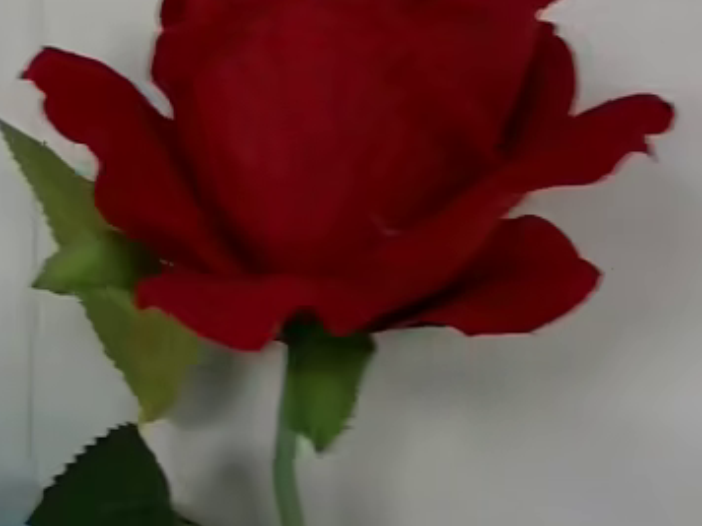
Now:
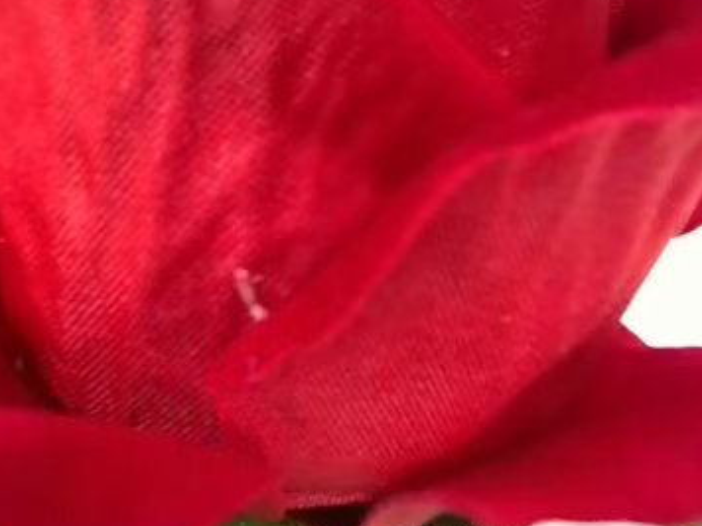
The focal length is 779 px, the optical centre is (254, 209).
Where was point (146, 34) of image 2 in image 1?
moved
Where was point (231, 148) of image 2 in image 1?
moved
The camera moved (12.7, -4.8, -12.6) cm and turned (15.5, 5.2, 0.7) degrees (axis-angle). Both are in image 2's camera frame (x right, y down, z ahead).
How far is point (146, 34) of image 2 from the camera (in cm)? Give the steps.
In image 1: it moved, so can't triangulate
Depth by eye ~ 6.9 cm
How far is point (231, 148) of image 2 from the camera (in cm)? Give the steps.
In image 1: it moved, so can't triangulate
Depth by eye ~ 7.2 cm
